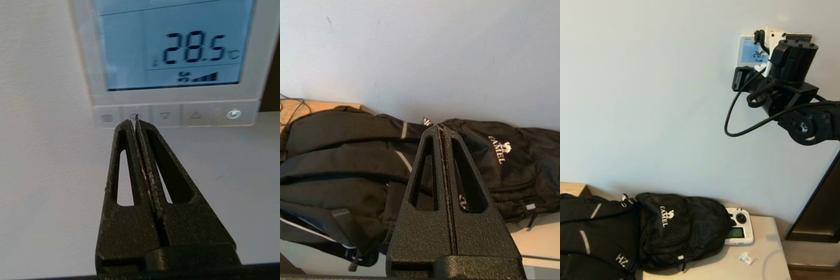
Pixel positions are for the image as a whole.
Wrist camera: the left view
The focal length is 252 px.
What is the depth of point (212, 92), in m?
0.13
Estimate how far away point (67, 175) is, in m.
0.20
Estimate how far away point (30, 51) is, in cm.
14.5
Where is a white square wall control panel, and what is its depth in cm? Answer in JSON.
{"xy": [263, 58], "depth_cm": 11.1}
